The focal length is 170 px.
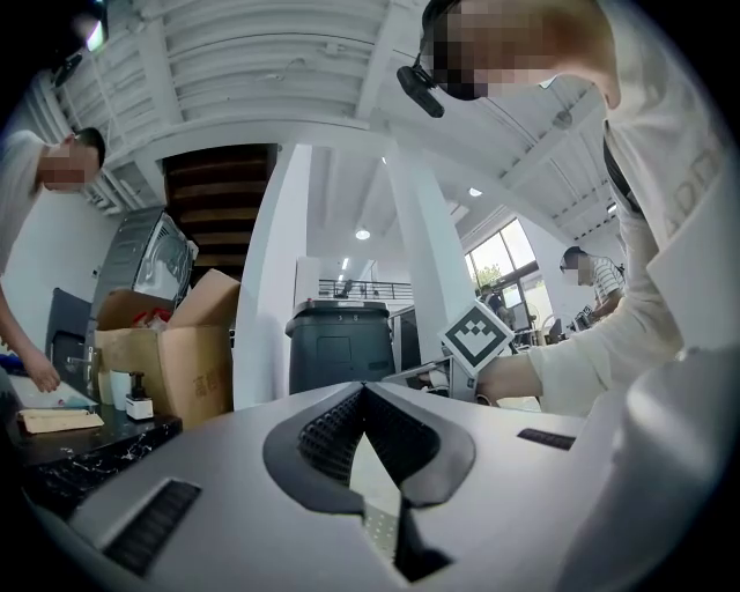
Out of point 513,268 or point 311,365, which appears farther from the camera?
point 513,268

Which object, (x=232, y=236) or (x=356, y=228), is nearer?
(x=232, y=236)

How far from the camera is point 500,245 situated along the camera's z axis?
5.43 m

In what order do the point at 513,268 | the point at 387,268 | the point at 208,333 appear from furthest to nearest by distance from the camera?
1. the point at 387,268
2. the point at 513,268
3. the point at 208,333

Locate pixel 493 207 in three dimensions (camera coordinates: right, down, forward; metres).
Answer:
(4.127, -2.966, 4.692)

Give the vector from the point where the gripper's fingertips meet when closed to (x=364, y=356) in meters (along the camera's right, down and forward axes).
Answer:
(-0.028, 0.248, 0.735)

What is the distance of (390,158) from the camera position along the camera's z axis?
1.21m

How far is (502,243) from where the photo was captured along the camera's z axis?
5341mm

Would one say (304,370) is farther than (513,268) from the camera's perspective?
No

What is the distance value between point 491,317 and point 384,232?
671.1 centimetres

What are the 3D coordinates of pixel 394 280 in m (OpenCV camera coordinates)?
(1.009, -0.630, 6.652)

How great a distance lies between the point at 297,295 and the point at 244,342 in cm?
130.5

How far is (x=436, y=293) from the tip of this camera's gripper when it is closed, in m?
0.70

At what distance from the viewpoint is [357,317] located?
89.8 centimetres

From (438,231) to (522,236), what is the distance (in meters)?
6.28

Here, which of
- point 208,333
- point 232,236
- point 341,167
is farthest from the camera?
point 341,167

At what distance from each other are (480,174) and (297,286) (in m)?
2.44

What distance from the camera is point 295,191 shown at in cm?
143.5

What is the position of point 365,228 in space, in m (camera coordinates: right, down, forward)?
(-0.103, -2.555, 6.241)

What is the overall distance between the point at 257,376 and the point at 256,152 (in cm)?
189.8

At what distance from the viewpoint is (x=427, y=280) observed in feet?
2.67

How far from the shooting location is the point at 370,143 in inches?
47.34

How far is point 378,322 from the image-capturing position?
0.95 metres

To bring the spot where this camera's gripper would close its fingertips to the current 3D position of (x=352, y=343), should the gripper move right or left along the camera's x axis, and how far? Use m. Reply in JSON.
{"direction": "left", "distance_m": 0.090}

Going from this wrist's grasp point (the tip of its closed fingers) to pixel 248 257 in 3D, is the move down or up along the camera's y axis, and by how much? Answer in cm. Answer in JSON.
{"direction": "up", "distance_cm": 24.8}

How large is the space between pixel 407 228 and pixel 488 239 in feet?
22.62

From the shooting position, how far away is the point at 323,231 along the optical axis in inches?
234.72
